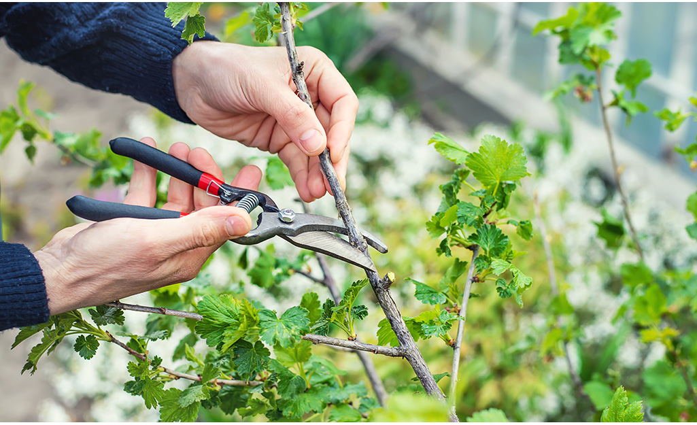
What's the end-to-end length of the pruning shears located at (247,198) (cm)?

21.7 cm or so.

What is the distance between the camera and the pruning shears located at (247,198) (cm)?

52.6 cm, roughly.

